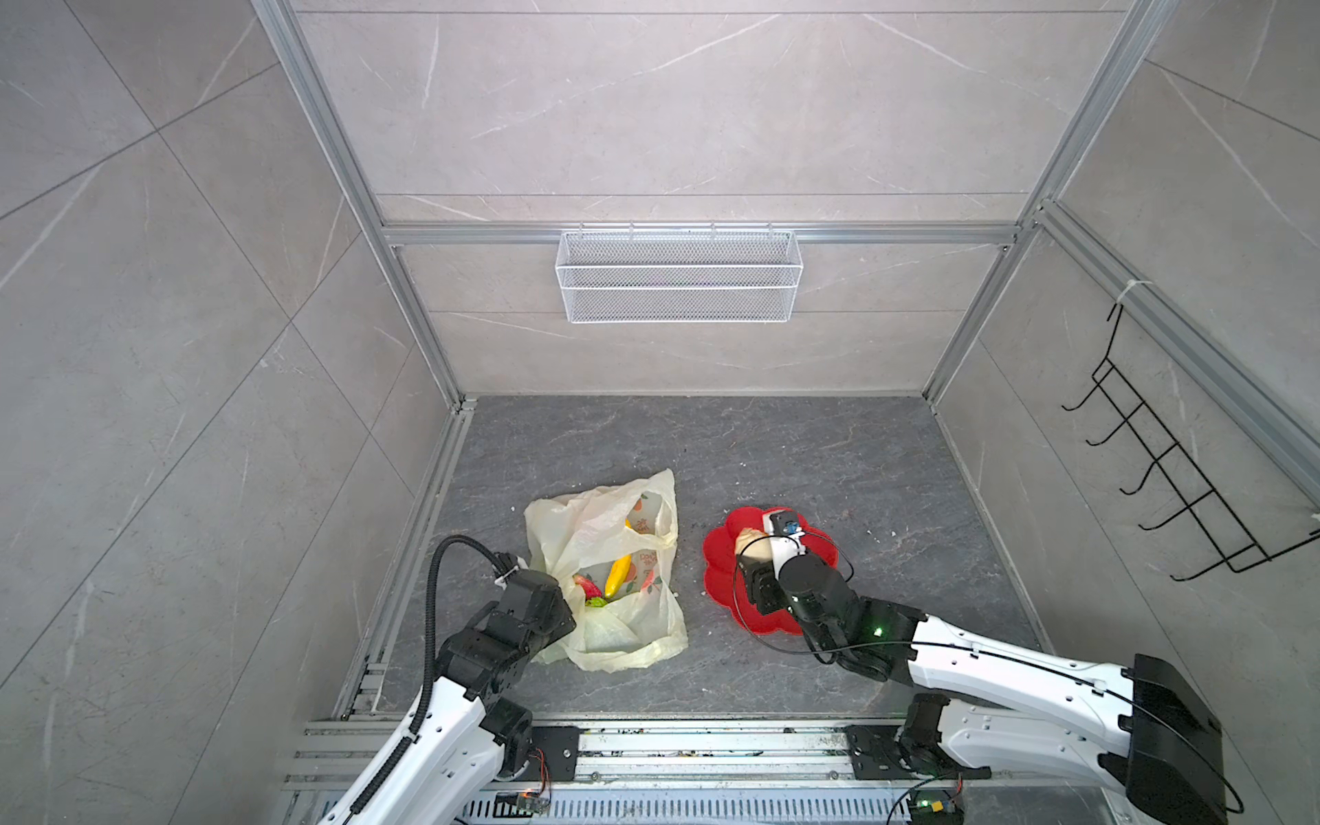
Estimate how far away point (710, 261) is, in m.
0.935
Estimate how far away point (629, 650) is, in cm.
70.0
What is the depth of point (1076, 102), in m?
0.783
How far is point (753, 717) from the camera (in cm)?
80.0
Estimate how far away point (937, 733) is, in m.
0.634
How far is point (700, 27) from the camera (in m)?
0.708
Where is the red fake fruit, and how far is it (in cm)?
(591, 590), 89.1 cm
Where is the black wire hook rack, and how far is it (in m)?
(1242, 553), 0.589 m
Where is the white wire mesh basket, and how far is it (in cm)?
(599, 283), 95.2 cm
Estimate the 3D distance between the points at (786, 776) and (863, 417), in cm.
76.7
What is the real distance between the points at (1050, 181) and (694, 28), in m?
0.647
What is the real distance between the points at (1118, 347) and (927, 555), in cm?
45.7
